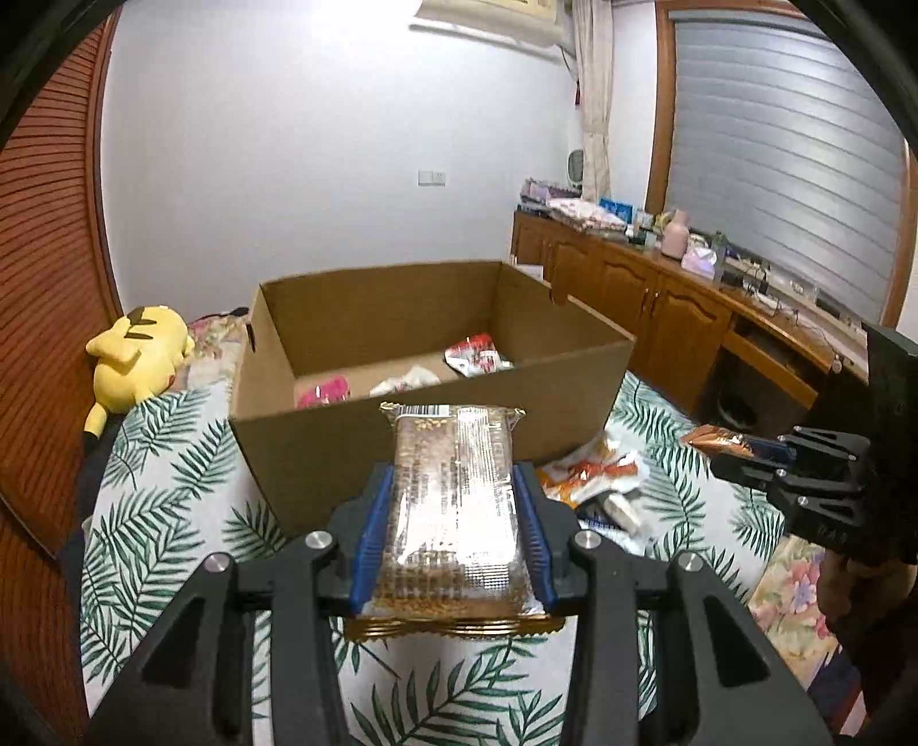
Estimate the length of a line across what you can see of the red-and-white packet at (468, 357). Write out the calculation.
Physical size ≈ 6.8 cm
Edges: (445, 363), (496, 350)
Size in the image = sqrt((496 - 445)^2 + (363 - 350)^2) = 53 px
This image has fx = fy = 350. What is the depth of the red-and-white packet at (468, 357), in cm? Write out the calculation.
Depth = focal length * physical size / size in the image = 350 * 6.8 / 53 = 44.9 cm
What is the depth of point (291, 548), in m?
0.072
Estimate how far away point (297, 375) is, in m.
0.406
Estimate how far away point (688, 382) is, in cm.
127.2
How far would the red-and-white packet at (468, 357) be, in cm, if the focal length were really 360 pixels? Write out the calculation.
Depth = focal length * physical size / size in the image = 360 * 6.8 / 53 = 46.2 cm
